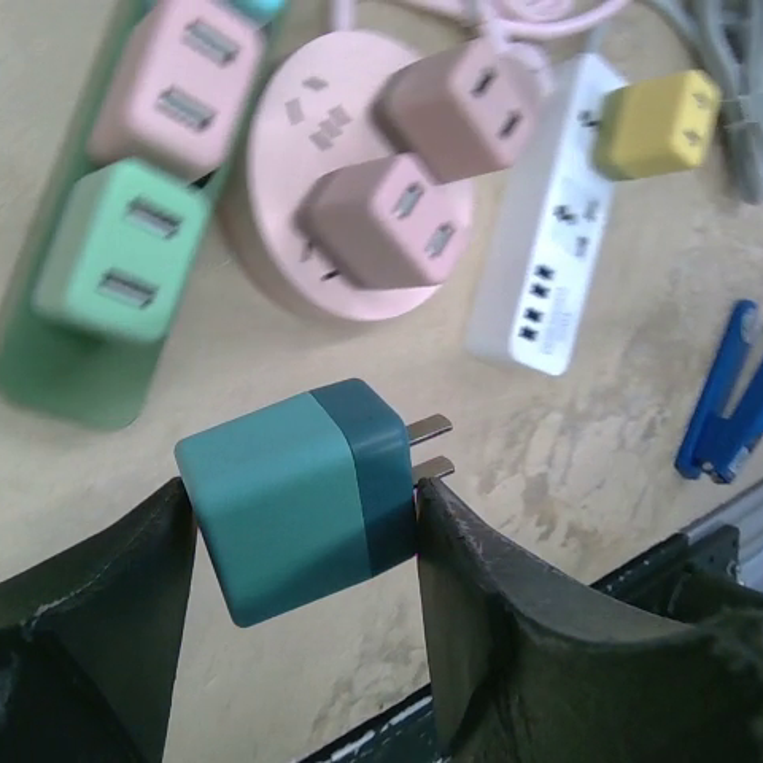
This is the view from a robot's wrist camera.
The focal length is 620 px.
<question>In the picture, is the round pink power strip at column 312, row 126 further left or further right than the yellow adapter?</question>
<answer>Left.</answer>
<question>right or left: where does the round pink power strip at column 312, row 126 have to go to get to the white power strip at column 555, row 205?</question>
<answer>Right.</answer>
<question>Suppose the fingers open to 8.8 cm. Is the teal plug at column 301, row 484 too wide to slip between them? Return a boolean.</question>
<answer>False</answer>
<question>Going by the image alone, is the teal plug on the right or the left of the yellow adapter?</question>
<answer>Left.</answer>
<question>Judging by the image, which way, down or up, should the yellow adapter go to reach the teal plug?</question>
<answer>Down.</answer>
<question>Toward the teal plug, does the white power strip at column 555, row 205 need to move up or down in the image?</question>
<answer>Down.</answer>
